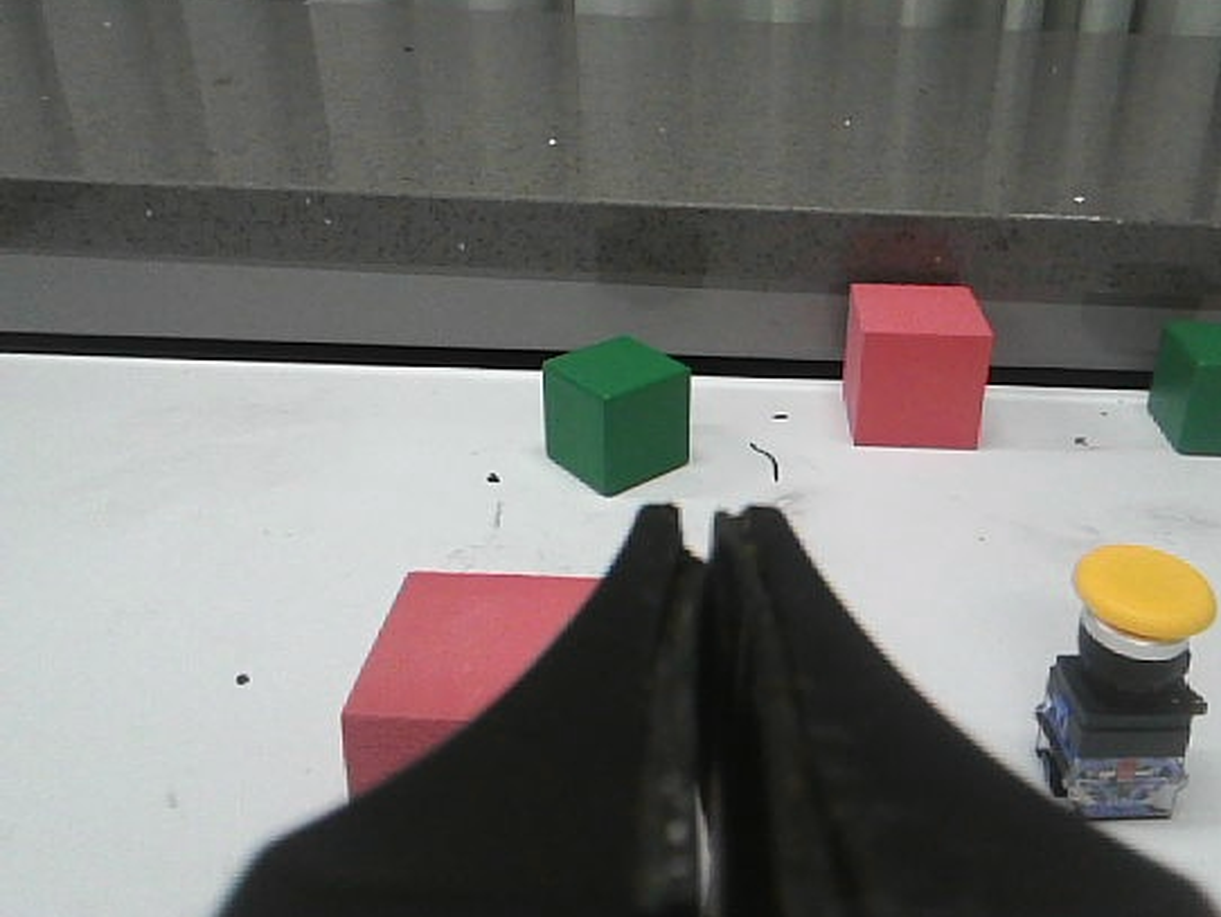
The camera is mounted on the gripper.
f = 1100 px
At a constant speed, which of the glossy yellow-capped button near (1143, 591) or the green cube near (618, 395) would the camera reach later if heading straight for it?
the green cube
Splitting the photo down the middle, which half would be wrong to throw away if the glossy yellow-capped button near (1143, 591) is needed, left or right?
right
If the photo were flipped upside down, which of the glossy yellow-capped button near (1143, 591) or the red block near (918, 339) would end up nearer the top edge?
the glossy yellow-capped button
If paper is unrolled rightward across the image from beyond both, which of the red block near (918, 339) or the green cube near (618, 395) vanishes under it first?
the green cube
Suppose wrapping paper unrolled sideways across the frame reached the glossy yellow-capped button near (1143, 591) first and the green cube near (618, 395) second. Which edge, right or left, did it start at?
right
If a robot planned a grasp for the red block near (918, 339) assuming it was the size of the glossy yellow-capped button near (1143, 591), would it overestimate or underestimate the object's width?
underestimate
